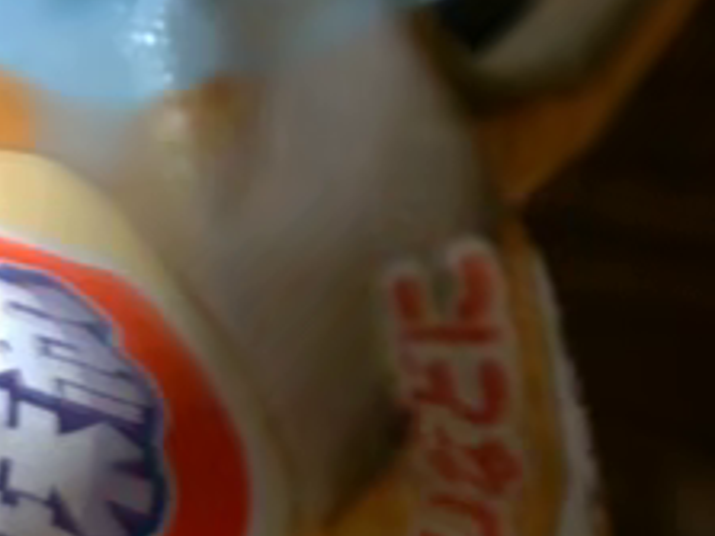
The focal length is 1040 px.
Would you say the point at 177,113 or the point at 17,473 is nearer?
the point at 177,113

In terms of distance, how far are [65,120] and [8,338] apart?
2.7 centimetres

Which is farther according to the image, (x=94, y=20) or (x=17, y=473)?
(x=17, y=473)

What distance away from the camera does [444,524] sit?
61mm

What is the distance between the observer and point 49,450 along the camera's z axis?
7.7 centimetres

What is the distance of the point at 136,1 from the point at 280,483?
3.1cm

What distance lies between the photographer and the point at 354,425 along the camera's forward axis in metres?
0.062

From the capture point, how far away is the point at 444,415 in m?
0.060

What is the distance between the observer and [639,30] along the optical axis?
61 millimetres

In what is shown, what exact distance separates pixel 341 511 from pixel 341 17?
0.029 meters

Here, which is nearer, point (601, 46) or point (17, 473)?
point (601, 46)

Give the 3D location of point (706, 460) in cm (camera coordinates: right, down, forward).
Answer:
(3.1, 1.8, 10.1)

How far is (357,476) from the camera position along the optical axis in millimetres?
63

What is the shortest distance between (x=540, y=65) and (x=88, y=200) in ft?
0.084

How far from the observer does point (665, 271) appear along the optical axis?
0.330ft

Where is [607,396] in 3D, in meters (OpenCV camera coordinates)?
(0.023, 0.012, 0.103)

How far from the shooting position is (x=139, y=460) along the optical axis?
0.072 m

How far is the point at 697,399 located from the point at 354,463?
49 mm

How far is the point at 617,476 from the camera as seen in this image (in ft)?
0.340

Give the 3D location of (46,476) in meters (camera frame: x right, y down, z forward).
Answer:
(-0.024, 0.016, 0.077)
